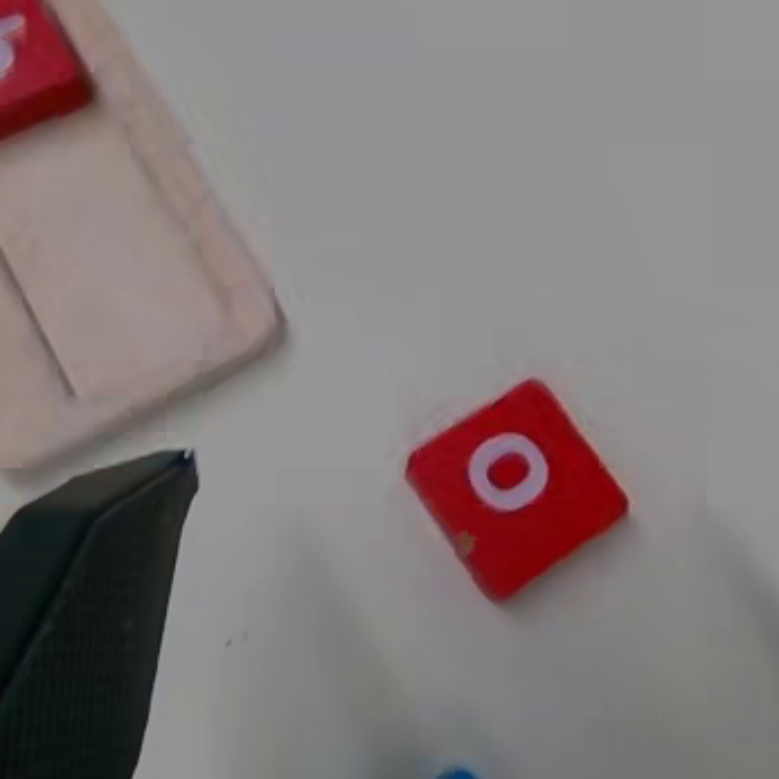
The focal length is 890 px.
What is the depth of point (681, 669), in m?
0.17
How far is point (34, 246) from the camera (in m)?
0.19
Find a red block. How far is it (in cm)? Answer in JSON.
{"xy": [516, 487], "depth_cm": 17.0}
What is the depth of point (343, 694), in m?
0.17
